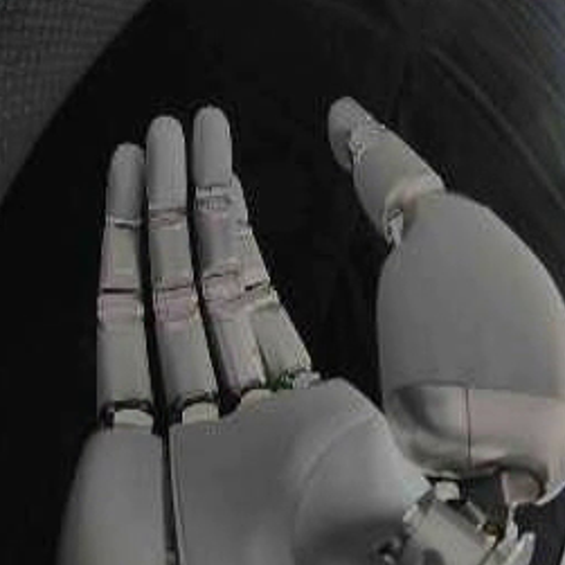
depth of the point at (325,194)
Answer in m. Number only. 0.649
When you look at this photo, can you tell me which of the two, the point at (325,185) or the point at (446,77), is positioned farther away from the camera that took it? point at (446,77)
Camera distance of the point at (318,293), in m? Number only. 0.635
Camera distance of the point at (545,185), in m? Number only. 0.927
